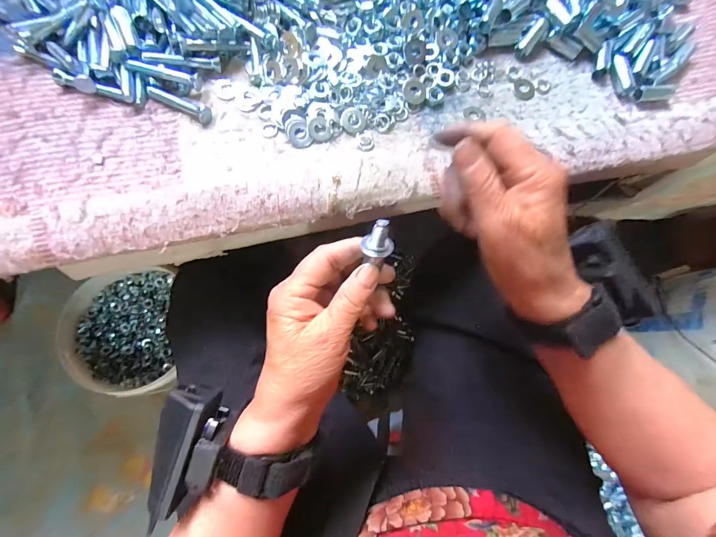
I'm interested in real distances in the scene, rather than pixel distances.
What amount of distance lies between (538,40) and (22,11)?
458mm

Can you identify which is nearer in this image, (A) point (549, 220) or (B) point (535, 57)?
(A) point (549, 220)

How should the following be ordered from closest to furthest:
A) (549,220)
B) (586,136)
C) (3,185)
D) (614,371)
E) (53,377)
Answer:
(549,220) → (614,371) → (3,185) → (586,136) → (53,377)

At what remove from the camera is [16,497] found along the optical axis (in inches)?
25.59

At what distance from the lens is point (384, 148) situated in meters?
0.28

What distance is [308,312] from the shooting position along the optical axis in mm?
208

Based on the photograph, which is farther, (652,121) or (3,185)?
(652,121)

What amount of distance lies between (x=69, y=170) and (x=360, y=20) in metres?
0.27

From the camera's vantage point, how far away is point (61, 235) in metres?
0.23

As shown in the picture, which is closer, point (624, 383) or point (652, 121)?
point (624, 383)

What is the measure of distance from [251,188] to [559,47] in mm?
326

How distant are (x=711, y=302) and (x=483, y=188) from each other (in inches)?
24.38

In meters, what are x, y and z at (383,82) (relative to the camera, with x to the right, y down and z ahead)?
(0.023, -0.169, 0.294)

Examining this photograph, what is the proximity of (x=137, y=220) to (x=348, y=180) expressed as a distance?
16.5 cm

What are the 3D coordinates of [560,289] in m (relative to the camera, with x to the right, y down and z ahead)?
(0.124, 0.013, 0.199)

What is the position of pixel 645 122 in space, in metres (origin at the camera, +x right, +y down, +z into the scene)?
(0.278, -0.141, 0.313)

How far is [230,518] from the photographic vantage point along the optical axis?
19.7 centimetres

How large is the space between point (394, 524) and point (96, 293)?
22.85 inches

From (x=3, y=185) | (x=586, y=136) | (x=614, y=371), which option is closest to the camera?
(x=614, y=371)

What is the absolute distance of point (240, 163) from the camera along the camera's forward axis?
26.5 cm

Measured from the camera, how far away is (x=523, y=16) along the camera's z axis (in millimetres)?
317

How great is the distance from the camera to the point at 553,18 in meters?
0.31

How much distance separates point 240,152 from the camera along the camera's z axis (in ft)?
0.88
